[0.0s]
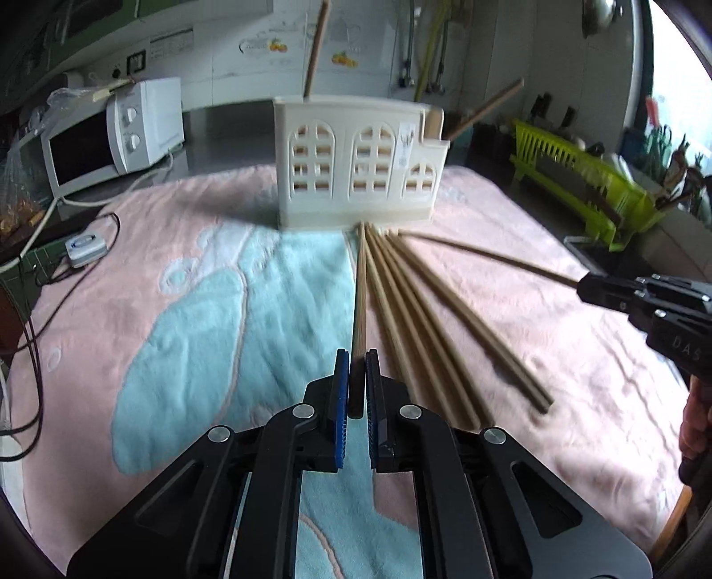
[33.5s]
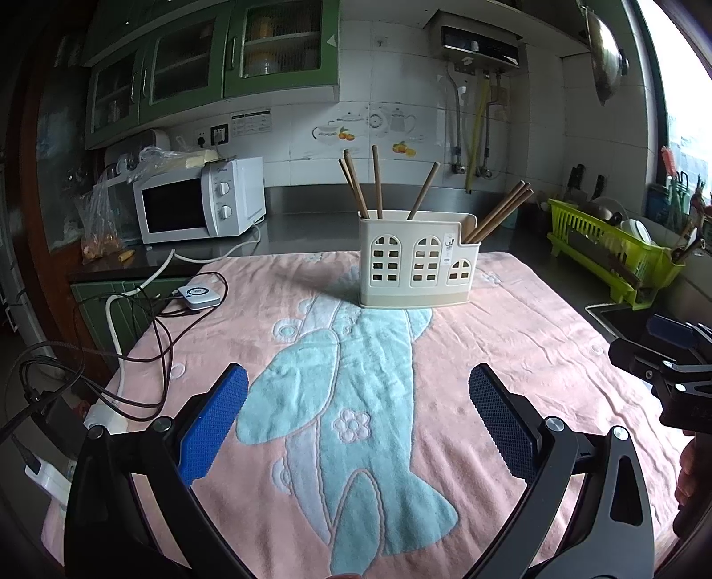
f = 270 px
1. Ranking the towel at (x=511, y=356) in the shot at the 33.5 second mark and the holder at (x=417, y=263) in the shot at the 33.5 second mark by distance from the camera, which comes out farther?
The holder.
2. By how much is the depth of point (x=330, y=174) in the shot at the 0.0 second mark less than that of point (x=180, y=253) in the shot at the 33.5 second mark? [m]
0.446 m.
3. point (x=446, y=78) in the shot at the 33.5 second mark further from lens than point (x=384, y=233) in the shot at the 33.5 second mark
Yes.
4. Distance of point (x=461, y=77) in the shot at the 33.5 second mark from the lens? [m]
0.875 m.
